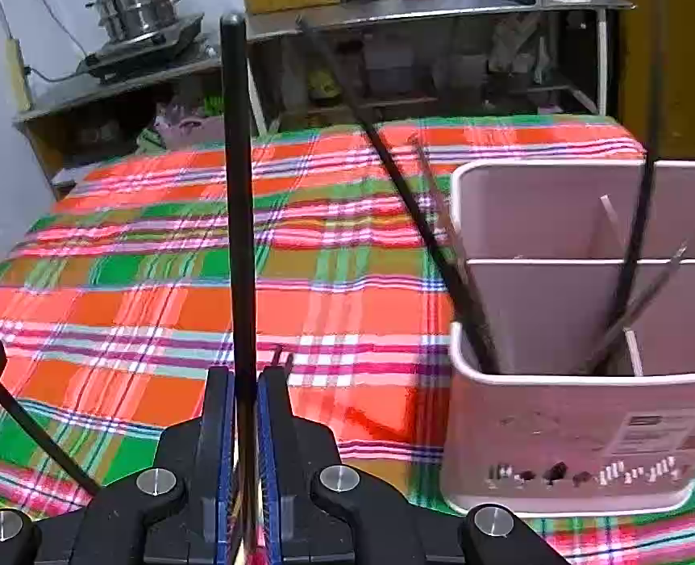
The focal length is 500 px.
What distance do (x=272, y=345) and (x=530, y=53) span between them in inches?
58.20

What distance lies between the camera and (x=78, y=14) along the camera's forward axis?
1.416 meters

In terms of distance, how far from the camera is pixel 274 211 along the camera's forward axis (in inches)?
17.96

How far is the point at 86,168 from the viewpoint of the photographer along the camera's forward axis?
4.553 ft

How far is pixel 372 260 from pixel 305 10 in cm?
127.4

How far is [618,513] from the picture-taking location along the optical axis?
0.209 m

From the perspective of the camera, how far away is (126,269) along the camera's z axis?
16.59 inches

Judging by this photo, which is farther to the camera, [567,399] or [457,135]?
[457,135]

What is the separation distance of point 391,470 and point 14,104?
1.500 meters

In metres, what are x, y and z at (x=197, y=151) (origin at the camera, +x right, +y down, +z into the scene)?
(-0.198, -0.177, 0.632)

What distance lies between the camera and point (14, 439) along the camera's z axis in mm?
285

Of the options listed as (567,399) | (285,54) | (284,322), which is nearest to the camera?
(567,399)

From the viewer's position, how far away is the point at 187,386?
0.316 meters

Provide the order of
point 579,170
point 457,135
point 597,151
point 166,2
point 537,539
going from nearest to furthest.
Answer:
point 537,539 < point 579,170 < point 597,151 < point 457,135 < point 166,2

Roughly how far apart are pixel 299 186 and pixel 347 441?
0.307 meters

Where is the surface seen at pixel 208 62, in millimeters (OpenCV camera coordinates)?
(-337, -562, 1146)

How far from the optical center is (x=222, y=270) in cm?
39.6

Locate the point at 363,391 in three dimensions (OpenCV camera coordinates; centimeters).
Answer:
(1.1, 6.6, 29.8)

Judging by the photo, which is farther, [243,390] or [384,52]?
[384,52]

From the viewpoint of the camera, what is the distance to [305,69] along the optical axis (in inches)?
57.68

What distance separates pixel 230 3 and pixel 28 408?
1555 millimetres

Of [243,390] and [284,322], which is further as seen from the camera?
[284,322]

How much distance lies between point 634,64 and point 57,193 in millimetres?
1876
